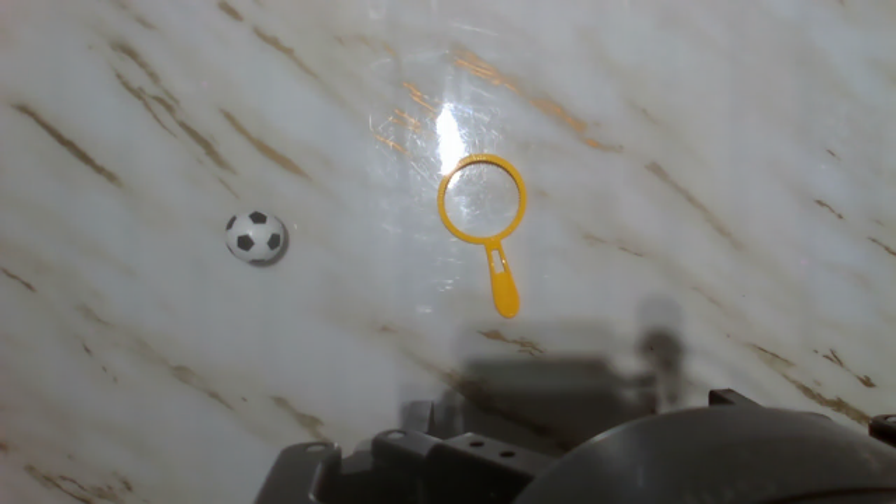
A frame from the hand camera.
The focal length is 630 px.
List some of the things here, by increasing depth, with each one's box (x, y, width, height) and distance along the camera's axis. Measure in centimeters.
1. small soccer ball: [225, 211, 61, 54]; 39.4 cm
2. yellow magnifying glass: [437, 154, 89, 164]; 42.8 cm

